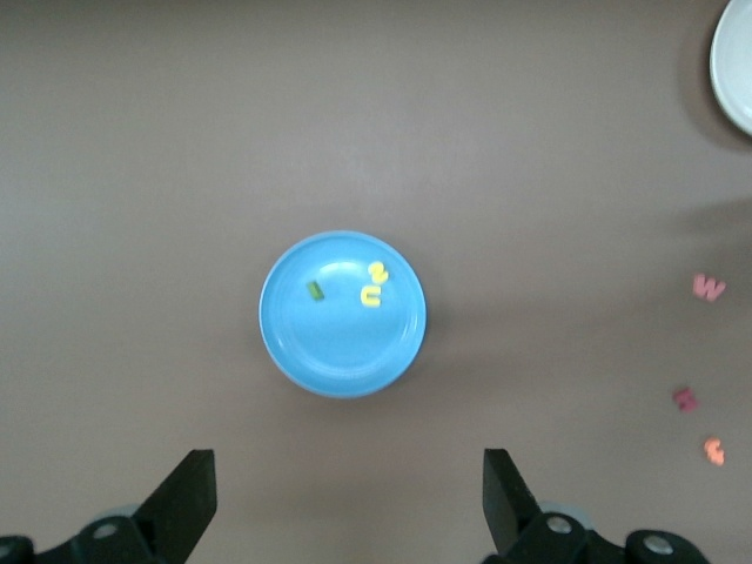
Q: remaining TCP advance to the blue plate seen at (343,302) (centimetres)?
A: 39.0 cm
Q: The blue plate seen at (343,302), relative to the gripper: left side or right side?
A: left
